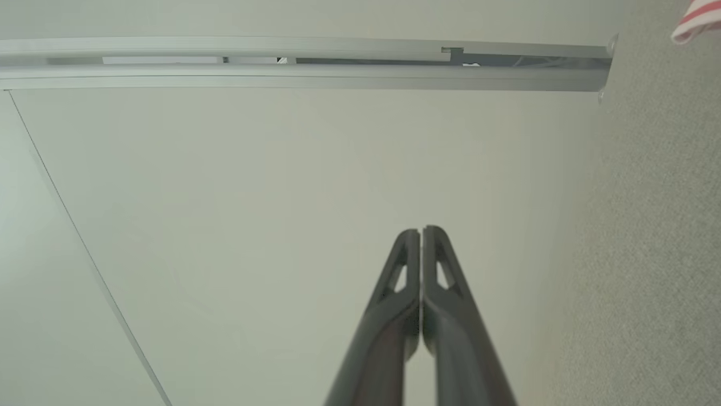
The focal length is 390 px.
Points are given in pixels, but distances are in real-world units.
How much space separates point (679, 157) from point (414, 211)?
0.570 m

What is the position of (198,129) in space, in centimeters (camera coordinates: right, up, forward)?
(-29.1, 13.5, 75.9)

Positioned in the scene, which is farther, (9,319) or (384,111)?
(9,319)

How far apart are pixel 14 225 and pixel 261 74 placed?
0.677 meters

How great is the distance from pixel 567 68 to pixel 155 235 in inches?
34.45

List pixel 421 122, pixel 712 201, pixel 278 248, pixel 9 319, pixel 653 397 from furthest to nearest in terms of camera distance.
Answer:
pixel 9 319 > pixel 278 248 > pixel 421 122 > pixel 653 397 > pixel 712 201

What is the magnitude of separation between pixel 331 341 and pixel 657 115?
90.5 cm

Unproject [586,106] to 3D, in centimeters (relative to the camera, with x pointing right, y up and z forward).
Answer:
(37.6, 16.3, 61.1)

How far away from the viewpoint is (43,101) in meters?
0.783

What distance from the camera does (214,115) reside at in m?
0.740

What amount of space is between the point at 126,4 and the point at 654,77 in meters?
0.745

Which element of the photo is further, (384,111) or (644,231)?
(384,111)

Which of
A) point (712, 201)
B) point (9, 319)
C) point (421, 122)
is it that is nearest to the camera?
point (712, 201)

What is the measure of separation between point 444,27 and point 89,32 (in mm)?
587

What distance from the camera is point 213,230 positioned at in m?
0.871

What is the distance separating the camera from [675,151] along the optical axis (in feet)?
0.699

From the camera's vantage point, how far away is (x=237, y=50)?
0.673 meters

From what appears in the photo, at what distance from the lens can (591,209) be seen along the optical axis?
1.124ft

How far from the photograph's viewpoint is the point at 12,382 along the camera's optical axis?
4.156ft

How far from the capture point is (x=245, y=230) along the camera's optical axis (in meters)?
0.858

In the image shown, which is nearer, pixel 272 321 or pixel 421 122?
pixel 421 122

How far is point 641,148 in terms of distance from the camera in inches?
9.97

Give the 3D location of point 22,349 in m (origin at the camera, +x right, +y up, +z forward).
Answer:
(-0.915, -0.400, 1.170)
